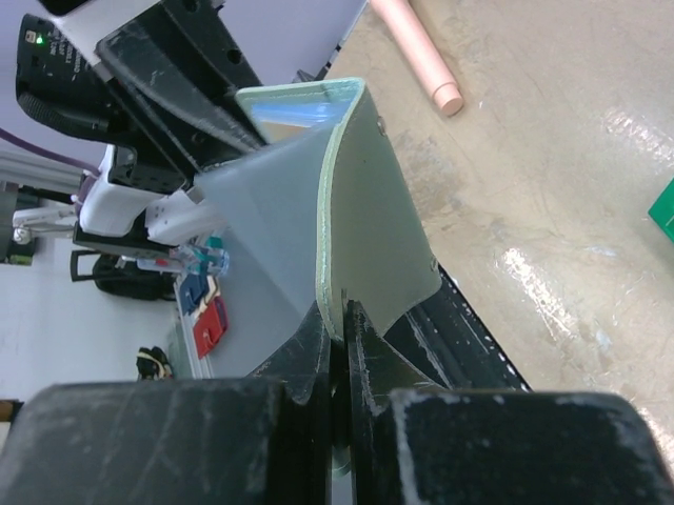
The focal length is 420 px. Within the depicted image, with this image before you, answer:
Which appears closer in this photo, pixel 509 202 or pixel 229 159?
pixel 229 159

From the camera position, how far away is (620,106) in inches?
12.86

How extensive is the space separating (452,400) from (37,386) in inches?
109.82

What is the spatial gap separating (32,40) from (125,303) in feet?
9.387

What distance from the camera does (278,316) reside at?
645mm

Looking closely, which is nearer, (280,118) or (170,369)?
(280,118)

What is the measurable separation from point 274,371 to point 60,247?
325.7 centimetres

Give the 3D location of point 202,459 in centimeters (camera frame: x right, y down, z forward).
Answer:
(-1.0, 1.5, 3.0)

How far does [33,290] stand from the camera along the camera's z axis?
2.468m

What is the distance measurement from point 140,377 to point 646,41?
272.2 centimetres

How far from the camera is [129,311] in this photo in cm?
274.4

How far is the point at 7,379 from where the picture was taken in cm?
213.3

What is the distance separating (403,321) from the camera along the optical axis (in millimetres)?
457

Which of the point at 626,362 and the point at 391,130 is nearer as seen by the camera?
the point at 626,362

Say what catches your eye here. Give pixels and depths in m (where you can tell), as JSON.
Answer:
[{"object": "card holder", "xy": [369, 210]}, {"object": "pale greyish card", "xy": [262, 210], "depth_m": 0.180}]

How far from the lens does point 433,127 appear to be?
1.539ft

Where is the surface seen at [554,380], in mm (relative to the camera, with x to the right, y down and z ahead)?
(172, 100, 338)

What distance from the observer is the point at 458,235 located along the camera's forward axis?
42.7 centimetres
